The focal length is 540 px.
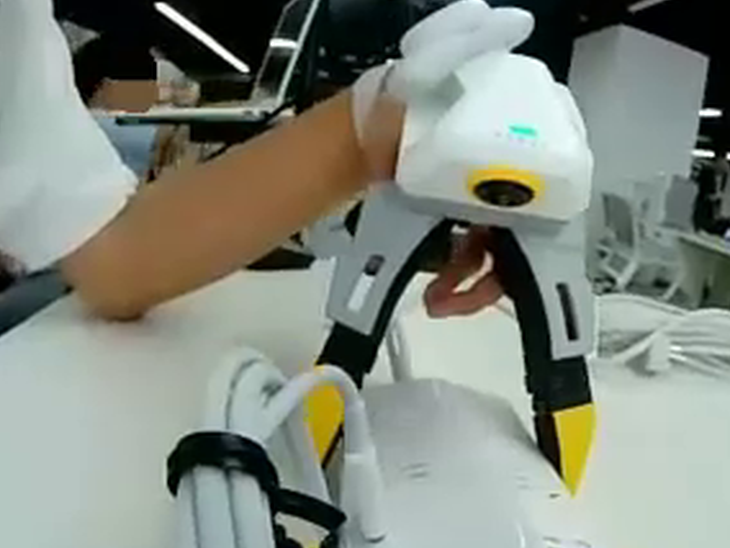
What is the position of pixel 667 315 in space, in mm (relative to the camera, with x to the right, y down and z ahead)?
(285, 34, 458)

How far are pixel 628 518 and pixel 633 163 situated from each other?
417.9cm

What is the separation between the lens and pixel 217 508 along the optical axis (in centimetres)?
6.7

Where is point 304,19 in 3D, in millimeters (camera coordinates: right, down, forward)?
(-107, -408, 803)

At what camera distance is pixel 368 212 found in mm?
242

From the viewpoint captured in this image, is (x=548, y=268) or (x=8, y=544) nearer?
(x=8, y=544)

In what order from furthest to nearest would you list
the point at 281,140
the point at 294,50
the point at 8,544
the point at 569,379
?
1. the point at 294,50
2. the point at 281,140
3. the point at 569,379
4. the point at 8,544

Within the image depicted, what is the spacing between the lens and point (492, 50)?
0.20 m

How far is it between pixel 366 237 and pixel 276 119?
0.61m

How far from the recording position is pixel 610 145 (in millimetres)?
3826

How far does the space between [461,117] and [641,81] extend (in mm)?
4389

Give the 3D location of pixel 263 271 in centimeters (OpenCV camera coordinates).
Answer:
(-11.6, -0.4, 61.2)

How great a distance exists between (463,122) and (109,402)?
23.0 centimetres

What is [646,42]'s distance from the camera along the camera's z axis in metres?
3.67

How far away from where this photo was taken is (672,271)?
298.3 centimetres

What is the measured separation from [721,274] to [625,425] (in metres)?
3.14

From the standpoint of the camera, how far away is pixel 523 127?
18.6 cm

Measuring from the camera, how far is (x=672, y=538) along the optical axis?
0.637 ft

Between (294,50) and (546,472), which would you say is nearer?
(546,472)

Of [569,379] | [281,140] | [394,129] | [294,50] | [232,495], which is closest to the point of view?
[232,495]

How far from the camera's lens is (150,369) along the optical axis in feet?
1.06

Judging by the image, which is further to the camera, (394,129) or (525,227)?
(394,129)

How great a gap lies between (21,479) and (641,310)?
0.50 meters
